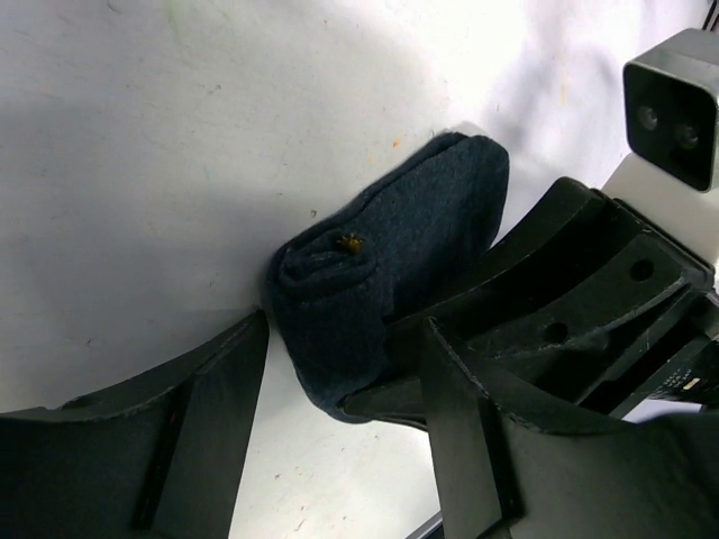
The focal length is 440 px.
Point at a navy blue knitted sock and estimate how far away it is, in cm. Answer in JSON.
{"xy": [367, 264], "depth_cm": 15.6}
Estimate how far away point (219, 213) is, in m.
0.125
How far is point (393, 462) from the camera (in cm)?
29.5
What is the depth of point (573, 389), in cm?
16.1
